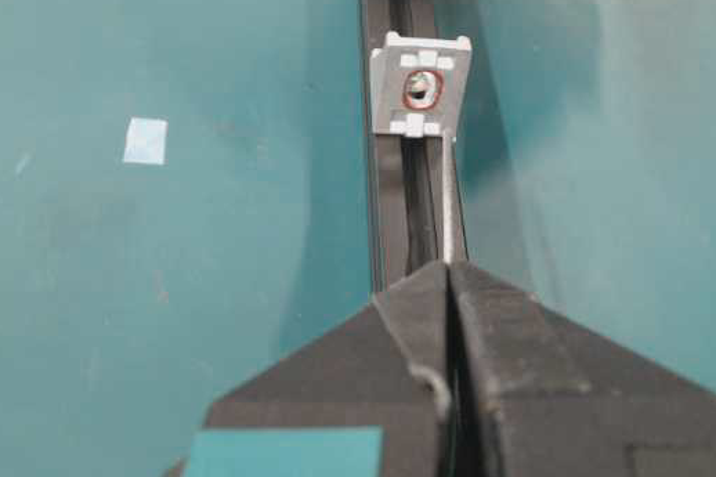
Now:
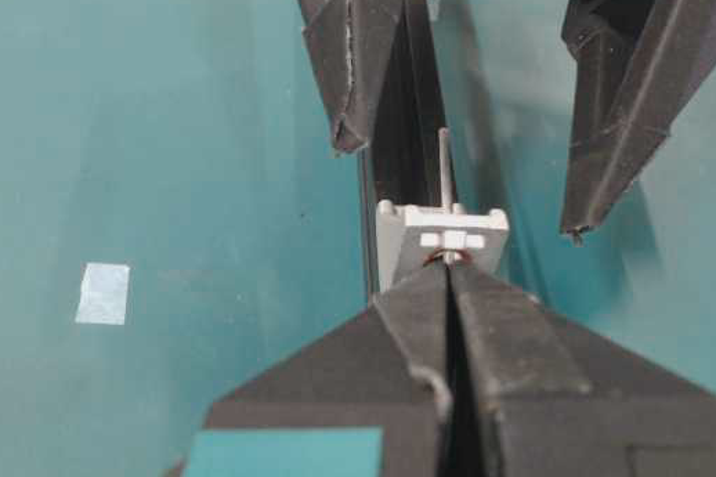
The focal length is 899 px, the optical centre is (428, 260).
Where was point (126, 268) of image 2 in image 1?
[164, 123]
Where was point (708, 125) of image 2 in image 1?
[679, 19]
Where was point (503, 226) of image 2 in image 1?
[467, 47]
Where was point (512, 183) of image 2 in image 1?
[498, 63]
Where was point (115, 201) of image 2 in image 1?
[153, 71]
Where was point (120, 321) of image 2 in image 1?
[160, 162]
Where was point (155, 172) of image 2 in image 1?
[187, 49]
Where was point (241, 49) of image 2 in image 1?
out of view
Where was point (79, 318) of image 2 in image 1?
[125, 159]
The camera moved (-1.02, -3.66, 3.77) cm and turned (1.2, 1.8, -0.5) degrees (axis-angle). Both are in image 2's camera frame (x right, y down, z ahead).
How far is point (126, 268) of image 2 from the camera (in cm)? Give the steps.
Same point in image 1: (164, 123)
Lens distortion: small
Corrected for the turn = (164, 123) rotated by (-1.2, -1.8, 0.5) degrees = (135, 139)
Parallax in y = 139 − 268 = -129 px
Pixels from centre = 139 − 260 = -121 px
Depth = (focal length × move down − pixels from centre × move ahead) / parallax = (899 × (-3.66) − (-121) × 3.77) / (-129) = (-3290.34 − (-456.17)) / (-129) = -2834.17 / (-129) = 22.0 cm
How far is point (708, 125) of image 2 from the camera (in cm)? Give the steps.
Same point in image 1: (679, 19)
Lens distortion: small
Corrected for the turn = (679, 19) rotated by (-1.2, -1.8, 0.5) degrees = (650, 43)
Parallax in y = 43 − 125 = -82 px
Pixels from centre = 43 − 260 = -217 px
Depth = (focal length × move down − pixels from centre × move ahead) / parallax = (899 × (-3.66) − (-217) × 3.77) / (-82) = (-3290.34 − (-818.09)) / (-82) = -2472.25 / (-82) = 30.1 cm
